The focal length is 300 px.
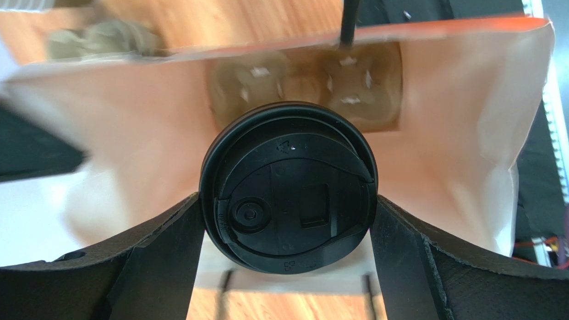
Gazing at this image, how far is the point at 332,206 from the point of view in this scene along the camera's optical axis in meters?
0.132

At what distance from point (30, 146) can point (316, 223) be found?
0.442 ft

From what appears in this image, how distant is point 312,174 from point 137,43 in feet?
1.305

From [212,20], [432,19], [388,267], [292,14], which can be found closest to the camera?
[388,267]

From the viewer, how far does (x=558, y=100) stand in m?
0.291

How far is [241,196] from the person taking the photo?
0.125 meters

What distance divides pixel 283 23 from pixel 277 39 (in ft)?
0.072

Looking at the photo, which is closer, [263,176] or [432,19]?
[263,176]

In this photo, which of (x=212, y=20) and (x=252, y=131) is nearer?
(x=252, y=131)

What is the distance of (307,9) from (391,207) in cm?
31.8

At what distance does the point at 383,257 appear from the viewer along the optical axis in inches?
4.86

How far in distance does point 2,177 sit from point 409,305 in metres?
0.174

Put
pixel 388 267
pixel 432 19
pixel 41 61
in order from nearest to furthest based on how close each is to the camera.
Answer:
pixel 388 267 < pixel 432 19 < pixel 41 61

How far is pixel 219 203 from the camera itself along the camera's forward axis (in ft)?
0.408

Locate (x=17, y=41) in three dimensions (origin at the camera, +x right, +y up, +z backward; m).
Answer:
(-0.470, 0.208, -0.532)

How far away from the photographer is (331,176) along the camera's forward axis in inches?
5.00

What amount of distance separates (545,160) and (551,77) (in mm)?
89

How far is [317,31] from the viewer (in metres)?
0.371

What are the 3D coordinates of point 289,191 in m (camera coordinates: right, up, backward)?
(0.002, -0.013, -0.127)

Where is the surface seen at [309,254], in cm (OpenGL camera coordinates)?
(1.2, -4.4, -13.8)

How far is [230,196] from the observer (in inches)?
4.89

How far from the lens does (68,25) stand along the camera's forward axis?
54.3 centimetres
